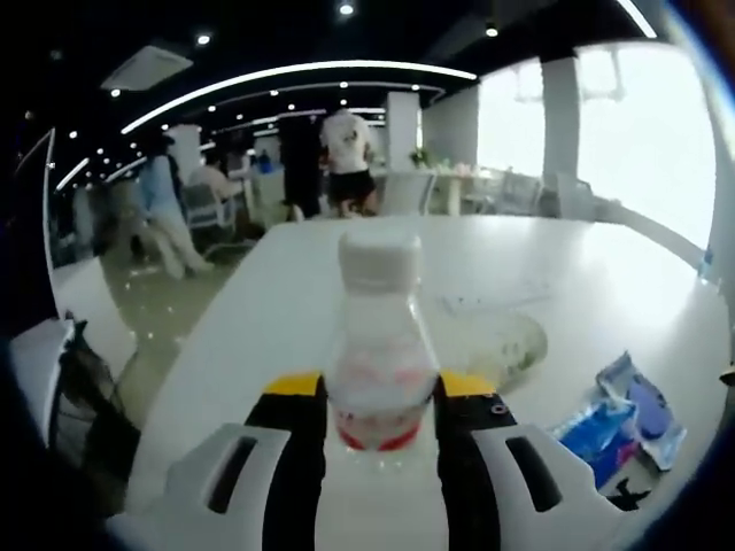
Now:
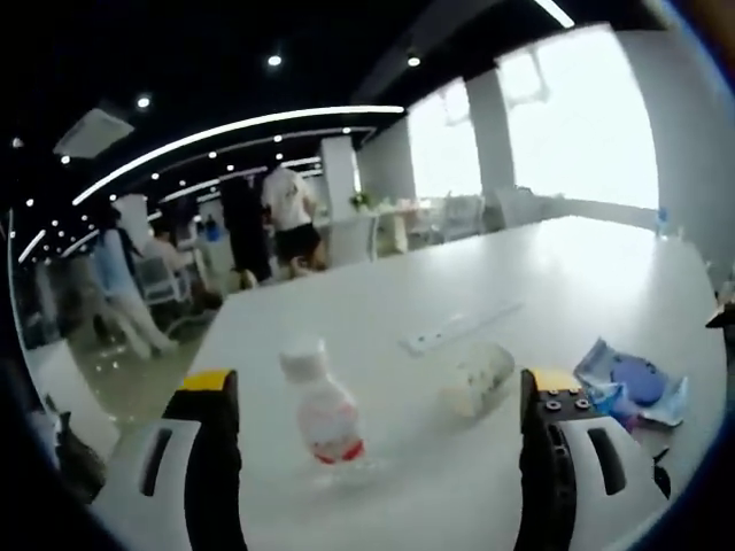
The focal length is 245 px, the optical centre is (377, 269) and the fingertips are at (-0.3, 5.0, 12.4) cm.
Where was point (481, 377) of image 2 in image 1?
[514, 351]
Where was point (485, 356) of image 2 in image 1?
[521, 331]
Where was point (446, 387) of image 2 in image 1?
[479, 351]
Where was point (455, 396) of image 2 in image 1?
[485, 362]
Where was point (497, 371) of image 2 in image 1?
[529, 349]
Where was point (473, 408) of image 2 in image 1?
[499, 379]
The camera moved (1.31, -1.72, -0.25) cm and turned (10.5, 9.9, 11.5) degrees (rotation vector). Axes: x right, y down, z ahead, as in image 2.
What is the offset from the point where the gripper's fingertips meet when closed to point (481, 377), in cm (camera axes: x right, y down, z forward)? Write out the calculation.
Same point in image 1: (514, 351)
Lens distortion: too large to triangulate
Depth ≈ 23.5 cm
Right of the camera ≈ 11.6 cm
Down from the camera ≈ 12.1 cm
From the fingertips = (right, down, depth) − fingertips = (11.6, 12.1, 23.5) − (-0.3, 5.0, 12.4) = (11.9, 7.1, 11.1) cm
Between the fingers? no
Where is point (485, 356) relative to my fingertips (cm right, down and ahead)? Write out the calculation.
Same point in image 1: (521, 331)
Lens distortion: too large to triangulate
Depth ≈ 25.5 cm
Right of the camera ≈ 12.7 cm
Down from the camera ≈ 10.3 cm
From the fingertips = (right, down, depth) − fingertips = (12.7, 10.3, 25.5) − (-0.3, 5.0, 12.4) = (13.0, 5.3, 13.1) cm
Between the fingers? no
